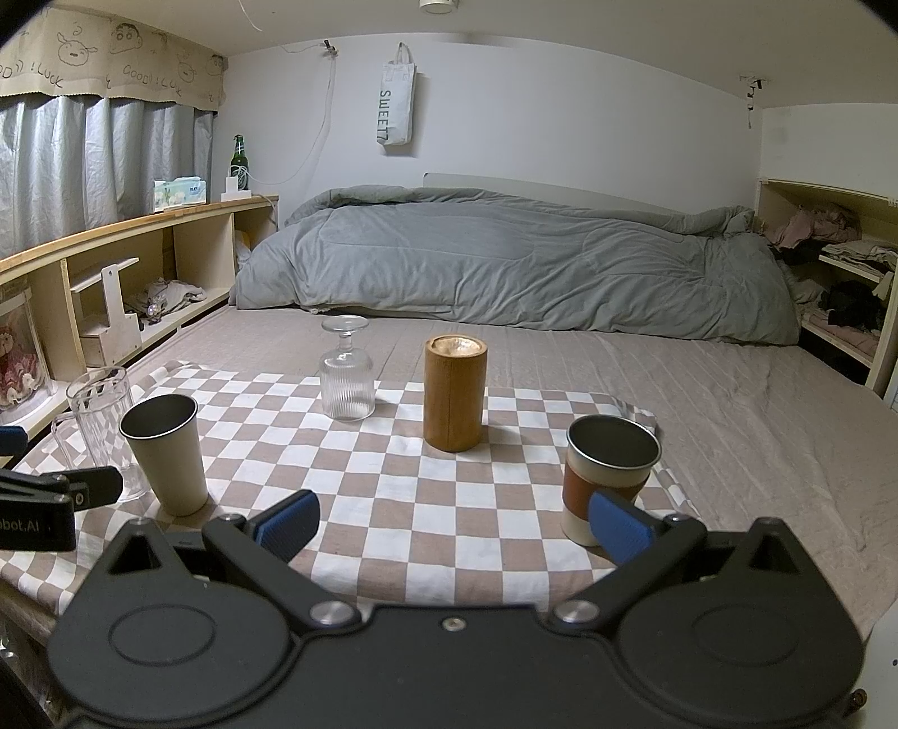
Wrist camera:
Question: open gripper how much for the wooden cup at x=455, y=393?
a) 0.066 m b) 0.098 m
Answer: a

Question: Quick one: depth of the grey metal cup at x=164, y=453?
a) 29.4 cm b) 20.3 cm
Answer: a

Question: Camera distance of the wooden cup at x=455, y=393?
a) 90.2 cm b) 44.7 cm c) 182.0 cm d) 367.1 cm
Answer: b

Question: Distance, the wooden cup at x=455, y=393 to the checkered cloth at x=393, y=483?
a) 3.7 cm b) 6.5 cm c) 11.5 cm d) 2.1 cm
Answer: c

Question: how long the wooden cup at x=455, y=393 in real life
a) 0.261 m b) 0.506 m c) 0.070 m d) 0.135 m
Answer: d

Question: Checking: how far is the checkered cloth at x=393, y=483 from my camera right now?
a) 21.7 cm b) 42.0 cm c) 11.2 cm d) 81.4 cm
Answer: b

